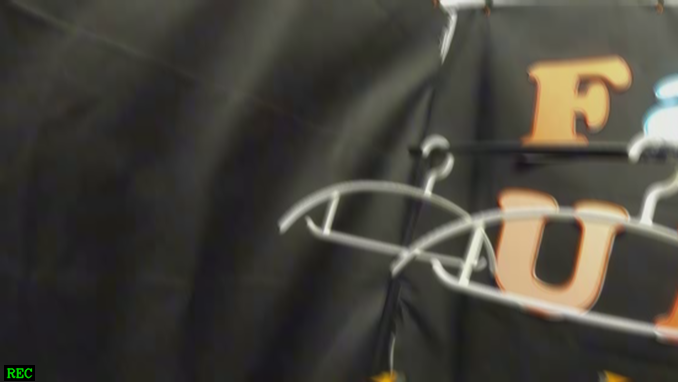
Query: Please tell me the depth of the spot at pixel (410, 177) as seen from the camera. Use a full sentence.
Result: Relative to the camera, the spot at pixel (410, 177) sits at a depth of 105.6 cm.
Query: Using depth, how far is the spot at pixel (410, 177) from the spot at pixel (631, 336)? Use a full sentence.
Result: The actual distance between the spot at pixel (410, 177) and the spot at pixel (631, 336) is close to 71.8 cm.
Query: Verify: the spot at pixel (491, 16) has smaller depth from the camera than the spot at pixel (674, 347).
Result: no
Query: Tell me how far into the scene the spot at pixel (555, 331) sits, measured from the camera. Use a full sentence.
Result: Measured from the camera, the spot at pixel (555, 331) is 72.7 cm away.
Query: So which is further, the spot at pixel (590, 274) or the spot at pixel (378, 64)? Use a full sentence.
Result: Out of the spot at pixel (590, 274) and the spot at pixel (378, 64), the one further from the camera is the spot at pixel (378, 64).
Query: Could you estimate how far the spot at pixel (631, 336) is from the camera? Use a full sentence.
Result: Measured from the camera, the spot at pixel (631, 336) is 58.4 cm away.
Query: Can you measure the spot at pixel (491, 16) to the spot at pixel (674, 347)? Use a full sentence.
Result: Measured in 3D, the distance from the spot at pixel (491, 16) to the spot at pixel (674, 347) is 113.7 cm.
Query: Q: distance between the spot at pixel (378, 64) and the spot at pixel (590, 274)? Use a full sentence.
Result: The actual distance between the spot at pixel (378, 64) and the spot at pixel (590, 274) is close to 76.5 cm.
